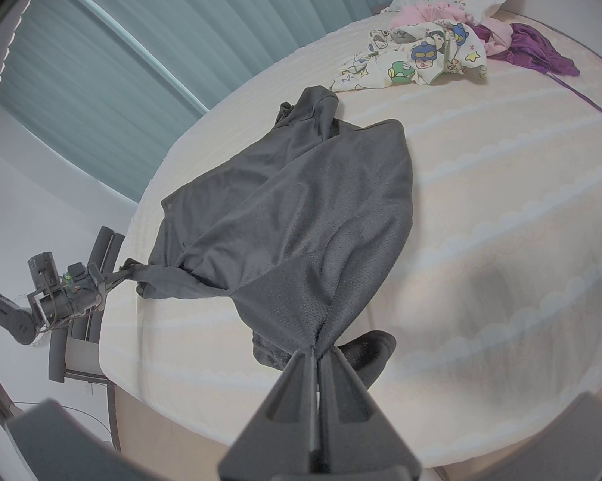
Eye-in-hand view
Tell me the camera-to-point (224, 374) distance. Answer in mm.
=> Roughly 184mm.
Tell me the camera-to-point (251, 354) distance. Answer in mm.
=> Roughly 179mm.
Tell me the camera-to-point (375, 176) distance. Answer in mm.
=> Roughly 173mm.
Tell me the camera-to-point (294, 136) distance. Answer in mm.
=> Roughly 283mm.
